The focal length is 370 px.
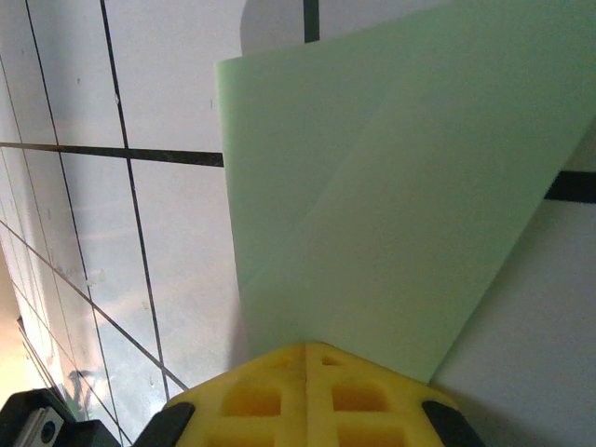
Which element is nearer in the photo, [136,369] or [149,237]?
[149,237]

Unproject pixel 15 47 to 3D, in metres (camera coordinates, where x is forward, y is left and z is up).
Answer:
(0.227, 0.176, 0.112)

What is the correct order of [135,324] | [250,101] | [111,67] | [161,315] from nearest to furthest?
[250,101] → [111,67] → [161,315] → [135,324]

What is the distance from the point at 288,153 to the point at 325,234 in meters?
0.02

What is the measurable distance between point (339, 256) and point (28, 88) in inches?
9.92

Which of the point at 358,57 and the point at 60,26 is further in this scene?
the point at 60,26

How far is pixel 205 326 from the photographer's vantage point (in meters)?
0.13

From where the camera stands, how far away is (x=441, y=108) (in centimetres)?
5.8

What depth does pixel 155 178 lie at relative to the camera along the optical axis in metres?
0.13

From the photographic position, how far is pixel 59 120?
200 millimetres

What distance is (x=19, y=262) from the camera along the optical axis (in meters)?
0.44

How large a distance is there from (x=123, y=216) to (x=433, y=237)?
143 mm

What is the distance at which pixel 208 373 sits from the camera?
14.0cm

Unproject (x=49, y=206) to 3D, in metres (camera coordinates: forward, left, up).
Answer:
(0.262, 0.178, 0.015)

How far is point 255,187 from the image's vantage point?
95 mm

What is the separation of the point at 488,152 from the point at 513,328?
28 mm

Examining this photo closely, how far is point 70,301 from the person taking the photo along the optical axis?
0.29m
